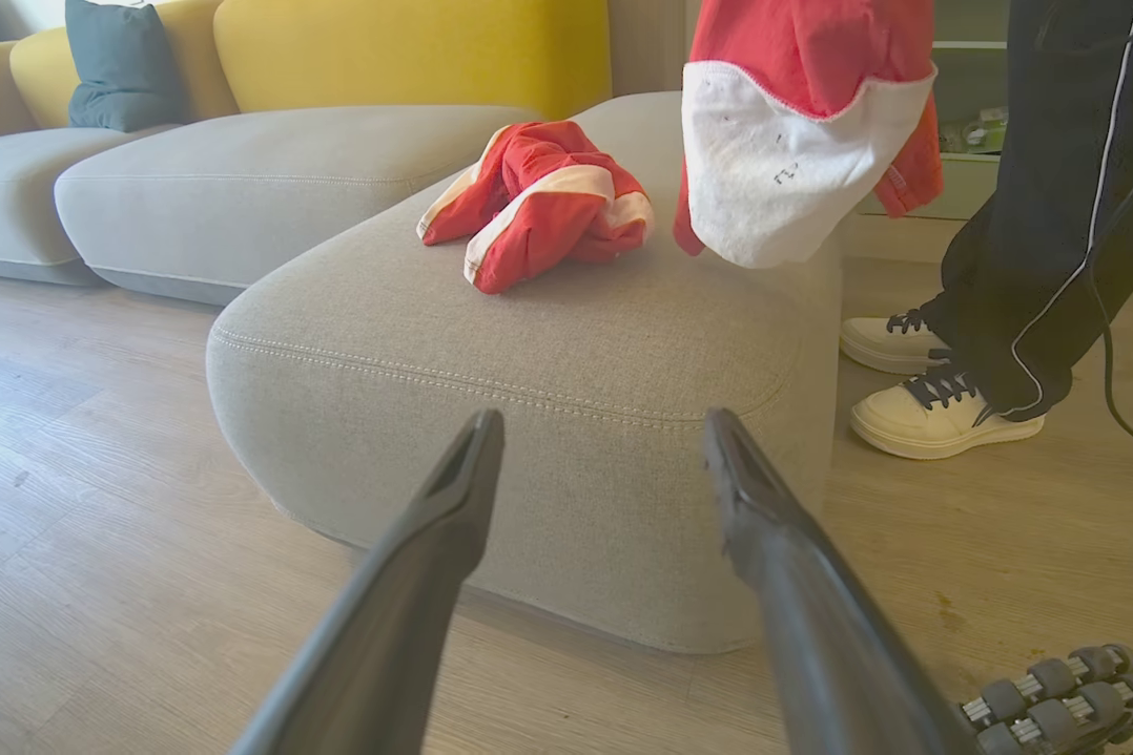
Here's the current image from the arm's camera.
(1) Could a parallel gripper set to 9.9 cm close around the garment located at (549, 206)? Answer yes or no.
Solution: no
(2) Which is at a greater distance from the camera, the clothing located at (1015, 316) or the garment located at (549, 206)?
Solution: the clothing
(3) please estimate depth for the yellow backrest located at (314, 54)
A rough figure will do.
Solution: 132 cm
